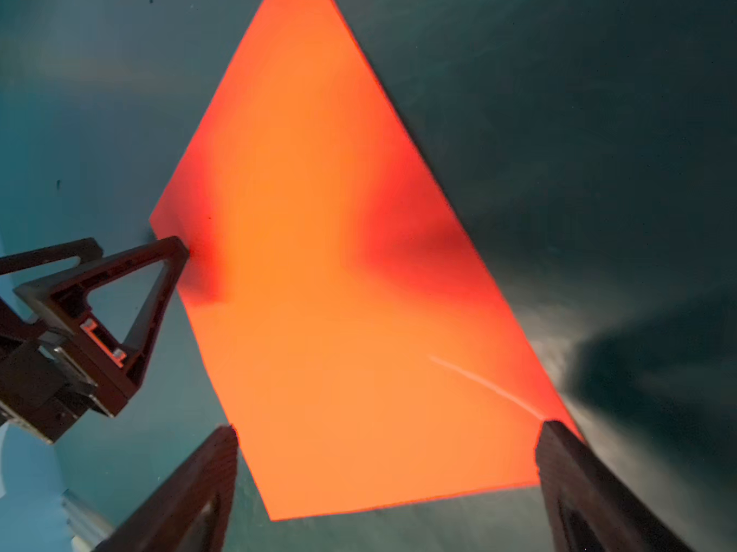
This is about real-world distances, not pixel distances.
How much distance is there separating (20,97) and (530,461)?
1.803ft

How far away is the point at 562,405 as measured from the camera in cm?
10.8

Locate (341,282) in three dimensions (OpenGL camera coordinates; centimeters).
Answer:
(-1.1, -0.2, -15.2)

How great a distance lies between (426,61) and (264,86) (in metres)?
0.08

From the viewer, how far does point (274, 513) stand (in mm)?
225

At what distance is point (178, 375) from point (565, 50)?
0.946 ft

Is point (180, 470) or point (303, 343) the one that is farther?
point (303, 343)

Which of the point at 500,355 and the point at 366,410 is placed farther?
the point at 366,410

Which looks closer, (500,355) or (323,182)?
(500,355)

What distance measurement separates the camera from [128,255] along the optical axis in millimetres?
190

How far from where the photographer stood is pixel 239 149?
0.17 metres

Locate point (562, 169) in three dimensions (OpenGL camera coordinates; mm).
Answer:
(51, 27, -93)

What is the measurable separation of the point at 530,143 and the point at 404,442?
0.372 feet

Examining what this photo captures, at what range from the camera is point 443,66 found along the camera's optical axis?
0.10m

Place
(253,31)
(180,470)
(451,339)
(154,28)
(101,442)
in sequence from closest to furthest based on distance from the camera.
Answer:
(180,470) < (451,339) < (253,31) < (154,28) < (101,442)

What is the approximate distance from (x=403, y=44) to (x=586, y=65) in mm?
55

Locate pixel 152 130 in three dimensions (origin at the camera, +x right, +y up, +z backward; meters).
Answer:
(-0.133, 0.085, -0.222)

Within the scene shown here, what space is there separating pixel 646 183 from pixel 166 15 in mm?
234

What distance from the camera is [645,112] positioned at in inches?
3.13

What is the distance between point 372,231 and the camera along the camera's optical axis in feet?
0.45

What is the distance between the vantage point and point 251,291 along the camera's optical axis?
0.19 meters

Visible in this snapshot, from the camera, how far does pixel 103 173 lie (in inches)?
11.16

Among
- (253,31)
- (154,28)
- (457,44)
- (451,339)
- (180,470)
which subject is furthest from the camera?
(154,28)
